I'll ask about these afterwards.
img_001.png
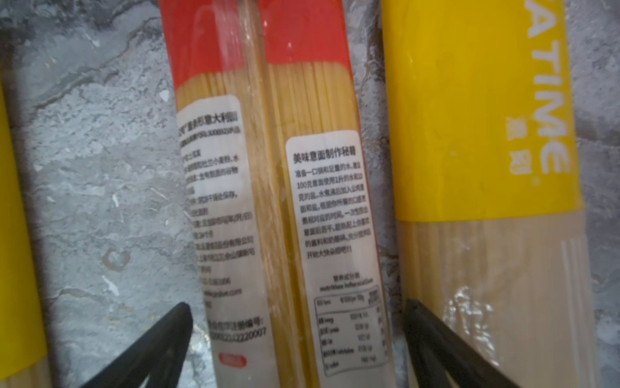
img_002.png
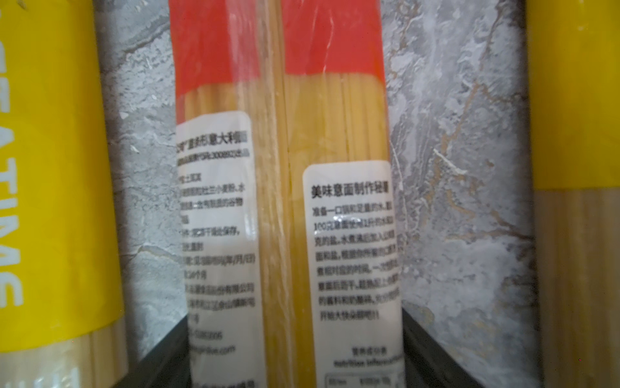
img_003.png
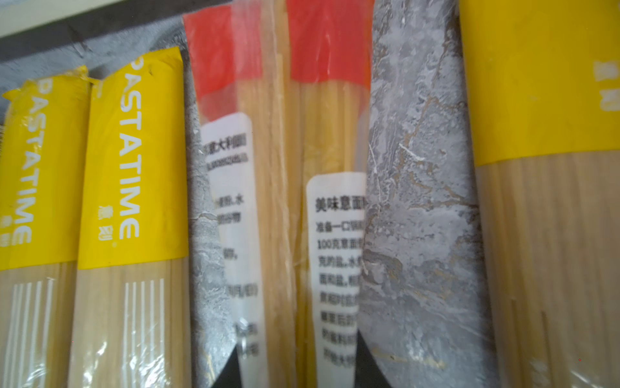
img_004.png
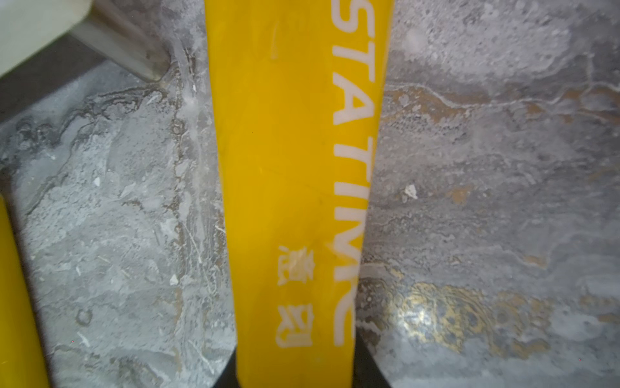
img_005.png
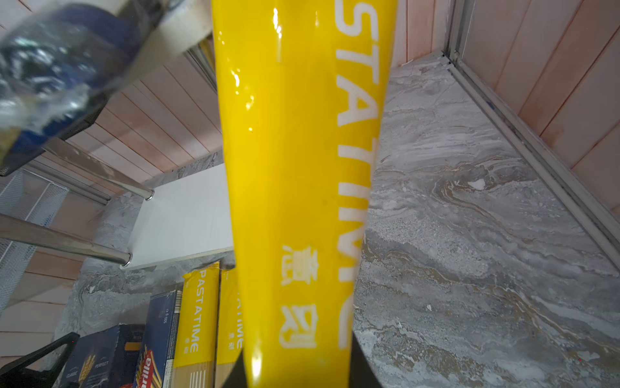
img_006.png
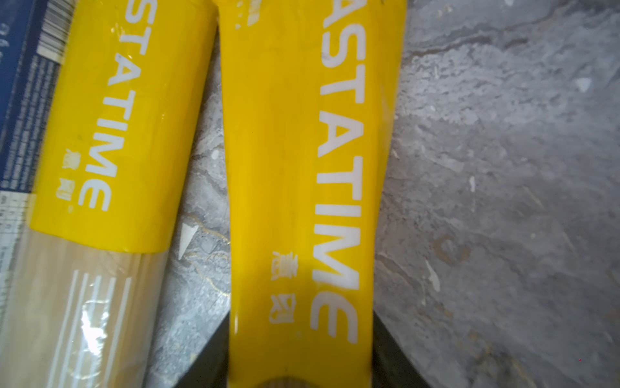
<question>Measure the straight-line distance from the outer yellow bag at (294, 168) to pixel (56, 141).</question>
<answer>123 mm</answer>
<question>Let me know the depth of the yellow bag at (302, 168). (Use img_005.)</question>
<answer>52 mm</answer>
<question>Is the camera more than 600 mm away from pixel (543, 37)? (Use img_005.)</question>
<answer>no</answer>
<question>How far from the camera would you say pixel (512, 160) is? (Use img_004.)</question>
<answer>99 mm</answer>
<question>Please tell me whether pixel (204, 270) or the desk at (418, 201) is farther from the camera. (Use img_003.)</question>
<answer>pixel (204, 270)</answer>
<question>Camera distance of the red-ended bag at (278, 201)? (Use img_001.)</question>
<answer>88 mm</answer>
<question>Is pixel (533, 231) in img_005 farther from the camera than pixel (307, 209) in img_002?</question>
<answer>yes</answer>
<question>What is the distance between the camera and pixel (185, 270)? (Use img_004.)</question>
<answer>131 mm</answer>
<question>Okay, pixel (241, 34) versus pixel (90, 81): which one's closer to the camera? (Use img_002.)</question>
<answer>pixel (241, 34)</answer>
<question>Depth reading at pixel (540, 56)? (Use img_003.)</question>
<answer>105 mm</answer>
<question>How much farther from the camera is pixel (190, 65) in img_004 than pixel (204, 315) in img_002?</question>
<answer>76 mm</answer>
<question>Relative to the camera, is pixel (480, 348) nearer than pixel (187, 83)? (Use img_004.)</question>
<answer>yes</answer>
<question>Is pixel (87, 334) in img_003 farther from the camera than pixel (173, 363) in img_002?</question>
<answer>yes</answer>
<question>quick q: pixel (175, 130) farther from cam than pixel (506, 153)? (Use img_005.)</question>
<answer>yes</answer>
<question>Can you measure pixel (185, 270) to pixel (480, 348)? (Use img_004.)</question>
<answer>155 mm</answer>
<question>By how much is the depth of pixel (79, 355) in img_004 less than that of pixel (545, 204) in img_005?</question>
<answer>152 mm</answer>
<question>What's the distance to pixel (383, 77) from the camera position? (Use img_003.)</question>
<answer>146 mm</answer>
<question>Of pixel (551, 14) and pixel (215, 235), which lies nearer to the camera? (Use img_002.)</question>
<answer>pixel (215, 235)</answer>
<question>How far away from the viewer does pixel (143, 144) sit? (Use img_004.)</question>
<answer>143 mm</answer>
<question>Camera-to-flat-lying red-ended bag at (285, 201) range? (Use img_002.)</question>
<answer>64 mm</answer>
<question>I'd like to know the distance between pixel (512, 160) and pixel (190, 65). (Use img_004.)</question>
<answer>182 mm</answer>
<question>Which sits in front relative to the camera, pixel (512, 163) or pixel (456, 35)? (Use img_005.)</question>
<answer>pixel (512, 163)</answer>
